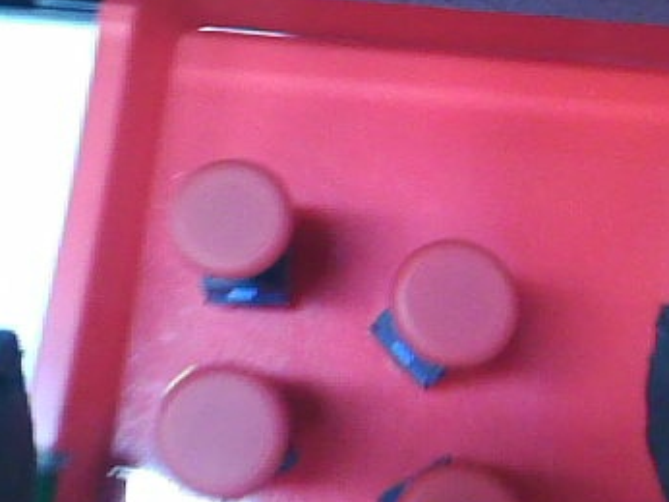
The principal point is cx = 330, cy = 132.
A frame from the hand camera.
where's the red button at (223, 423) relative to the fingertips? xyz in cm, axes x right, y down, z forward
[-3.3, 5.0, 15.1]
